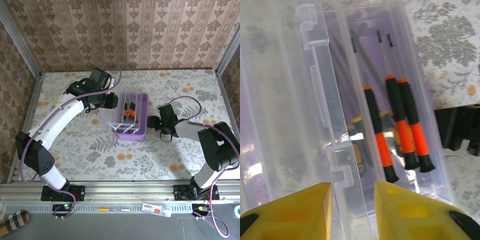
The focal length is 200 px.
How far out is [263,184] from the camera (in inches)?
10.92

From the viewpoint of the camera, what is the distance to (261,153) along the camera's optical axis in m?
0.28

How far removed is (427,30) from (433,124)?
20.8 centimetres

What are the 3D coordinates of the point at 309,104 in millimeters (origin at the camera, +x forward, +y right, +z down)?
(306, -80, -25)

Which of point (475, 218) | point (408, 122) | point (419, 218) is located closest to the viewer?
point (419, 218)

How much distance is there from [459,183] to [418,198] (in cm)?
34.5

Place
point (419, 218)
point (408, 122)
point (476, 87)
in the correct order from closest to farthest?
1. point (419, 218)
2. point (408, 122)
3. point (476, 87)

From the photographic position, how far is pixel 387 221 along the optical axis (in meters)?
0.07

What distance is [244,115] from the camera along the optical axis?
279 mm

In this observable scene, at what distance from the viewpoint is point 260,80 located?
11.39 inches

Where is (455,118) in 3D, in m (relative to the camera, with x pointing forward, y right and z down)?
(0.263, 0.127, -0.002)

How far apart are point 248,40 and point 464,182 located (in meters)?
0.45

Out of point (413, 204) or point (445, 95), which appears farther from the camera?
point (445, 95)

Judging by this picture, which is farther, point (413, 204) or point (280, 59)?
point (280, 59)

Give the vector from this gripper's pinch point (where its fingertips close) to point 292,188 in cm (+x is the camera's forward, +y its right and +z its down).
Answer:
(19.4, -9.9, 6.9)

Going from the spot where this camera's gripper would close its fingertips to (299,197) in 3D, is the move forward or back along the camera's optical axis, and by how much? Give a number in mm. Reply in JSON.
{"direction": "back", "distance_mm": 19}

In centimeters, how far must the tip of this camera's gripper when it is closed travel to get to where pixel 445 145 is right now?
21.5

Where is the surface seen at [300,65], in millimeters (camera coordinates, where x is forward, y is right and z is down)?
(307, -96, -87)

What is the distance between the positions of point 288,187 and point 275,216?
246 millimetres

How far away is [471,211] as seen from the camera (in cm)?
36.6

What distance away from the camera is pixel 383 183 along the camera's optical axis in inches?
3.46

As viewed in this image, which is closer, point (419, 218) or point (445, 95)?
point (419, 218)

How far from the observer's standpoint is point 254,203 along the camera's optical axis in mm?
272

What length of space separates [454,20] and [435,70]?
0.12 metres

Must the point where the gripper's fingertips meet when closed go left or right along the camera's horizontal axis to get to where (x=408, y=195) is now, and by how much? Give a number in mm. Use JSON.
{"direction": "right", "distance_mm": 21}

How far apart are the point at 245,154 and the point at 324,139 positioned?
0.12 metres

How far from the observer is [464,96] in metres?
0.39
